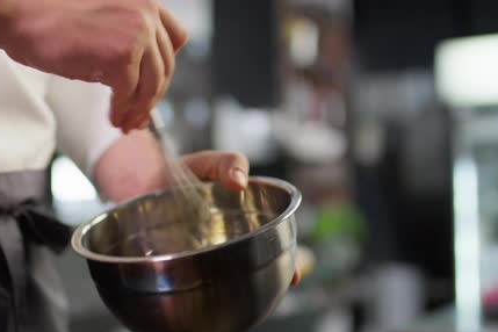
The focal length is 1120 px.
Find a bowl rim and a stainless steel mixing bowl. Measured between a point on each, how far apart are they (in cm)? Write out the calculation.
Bowl rim: at (185, 253), depth ≈ 94.3 cm
Stainless steel mixing bowl: at (195, 261), depth ≈ 94.4 cm
Difference across the image ≈ 1.1 cm
Depth difference = 94.4 − 94.3 = 0.1 cm
Total distance = √(difference across the image² + depth difference²) = √(1.1² + 0.1²) = 1.1 cm
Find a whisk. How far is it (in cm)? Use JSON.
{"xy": [177, 168], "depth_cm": 115.2}
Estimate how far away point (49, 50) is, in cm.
87.2
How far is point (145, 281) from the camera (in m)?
0.95
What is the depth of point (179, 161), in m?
1.15
